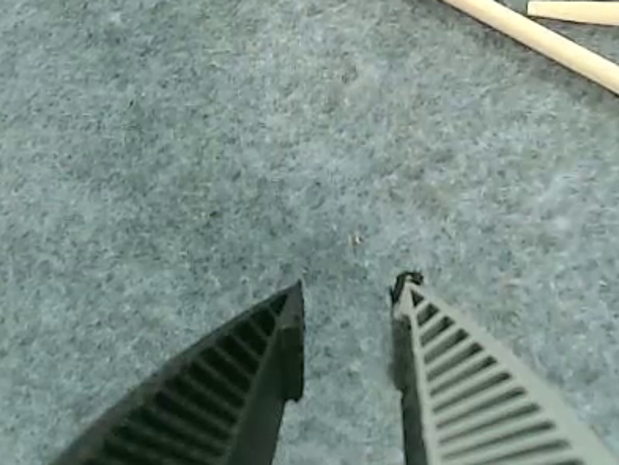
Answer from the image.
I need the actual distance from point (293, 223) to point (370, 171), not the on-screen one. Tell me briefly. Roughly 0.023m.
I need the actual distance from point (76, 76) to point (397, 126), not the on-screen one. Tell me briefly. Roughly 0.095m.
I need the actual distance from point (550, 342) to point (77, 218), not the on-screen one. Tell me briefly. Roughly 0.123m.
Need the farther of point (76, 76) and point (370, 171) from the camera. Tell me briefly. The farther one is point (76, 76).
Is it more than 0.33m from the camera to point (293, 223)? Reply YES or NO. NO
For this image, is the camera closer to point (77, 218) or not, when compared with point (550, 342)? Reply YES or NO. NO
